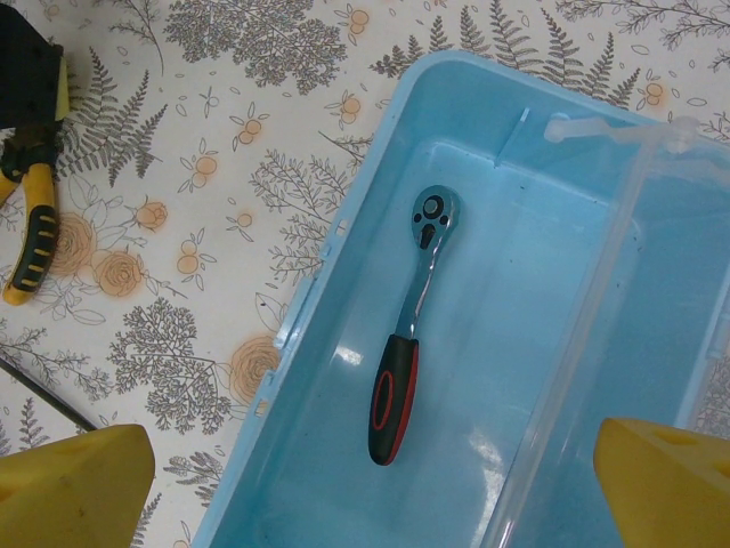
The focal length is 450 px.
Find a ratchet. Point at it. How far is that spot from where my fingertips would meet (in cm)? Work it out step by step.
Where the fingertips would meet: pixel (373, 443), depth ≈ 9.3 cm
Ratchet: pixel (410, 325), depth ≈ 23.4 cm
Ahead = object depth - fingertip depth = 23.4 - 9.3 = 14.1 cm
Right of the fingertips ≈ 2.1 cm
Down from the fingertips ≈ -0.8 cm
Distance = √(ahead² + right² + down²) = √(14.1² + 2.1² + (-0.8)²) = 14.3 cm
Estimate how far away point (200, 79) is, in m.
0.28
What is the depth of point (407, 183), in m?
0.26
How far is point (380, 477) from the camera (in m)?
0.24
